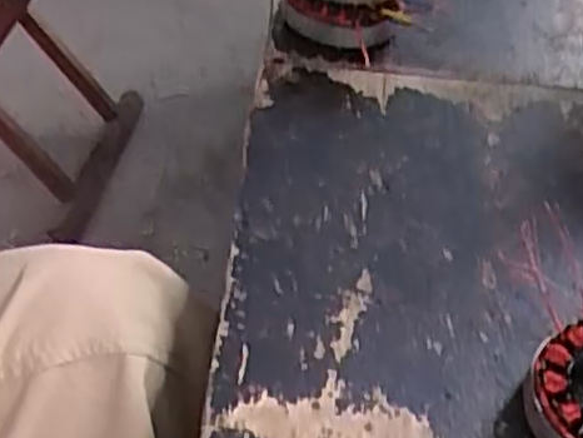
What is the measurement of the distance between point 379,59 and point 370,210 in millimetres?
177

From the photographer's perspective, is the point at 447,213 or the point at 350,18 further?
the point at 350,18

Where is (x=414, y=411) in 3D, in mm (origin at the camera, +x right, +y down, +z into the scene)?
(62, 97, 419)

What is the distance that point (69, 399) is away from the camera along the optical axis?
43.1 centimetres

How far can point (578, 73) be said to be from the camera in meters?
0.643

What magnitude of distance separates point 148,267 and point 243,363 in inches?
3.74

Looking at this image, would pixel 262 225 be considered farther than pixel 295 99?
No

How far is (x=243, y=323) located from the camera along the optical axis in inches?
17.54

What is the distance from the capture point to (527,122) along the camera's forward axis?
592 mm

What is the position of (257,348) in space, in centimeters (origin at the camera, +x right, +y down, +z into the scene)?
(-1.8, 6.7, 43.3)

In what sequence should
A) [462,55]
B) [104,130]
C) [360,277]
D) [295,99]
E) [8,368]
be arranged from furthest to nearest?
[104,130]
[462,55]
[295,99]
[360,277]
[8,368]

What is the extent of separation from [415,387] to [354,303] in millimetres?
61

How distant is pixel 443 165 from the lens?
55.8cm

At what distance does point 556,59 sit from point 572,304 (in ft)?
0.822

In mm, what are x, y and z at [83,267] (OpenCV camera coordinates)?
(-114, 27, 471)

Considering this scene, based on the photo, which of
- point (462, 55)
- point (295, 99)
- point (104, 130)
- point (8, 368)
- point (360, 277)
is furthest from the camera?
point (104, 130)

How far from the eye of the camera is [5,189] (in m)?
1.438

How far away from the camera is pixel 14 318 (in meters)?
0.441

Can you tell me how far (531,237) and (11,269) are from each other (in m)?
0.277

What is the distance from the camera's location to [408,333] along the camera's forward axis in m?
0.449

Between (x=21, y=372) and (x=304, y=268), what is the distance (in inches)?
6.24

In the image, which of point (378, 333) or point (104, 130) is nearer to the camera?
point (378, 333)

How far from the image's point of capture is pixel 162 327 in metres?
0.486
